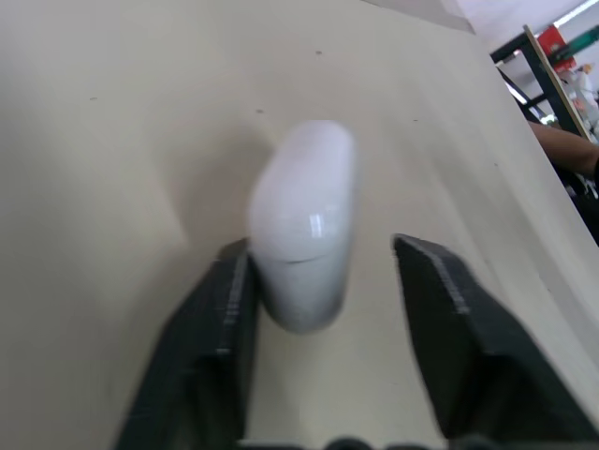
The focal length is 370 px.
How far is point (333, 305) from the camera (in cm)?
8.8
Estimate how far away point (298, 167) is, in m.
0.09
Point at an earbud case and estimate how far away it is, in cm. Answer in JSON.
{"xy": [301, 226], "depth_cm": 7.7}
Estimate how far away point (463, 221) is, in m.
0.22
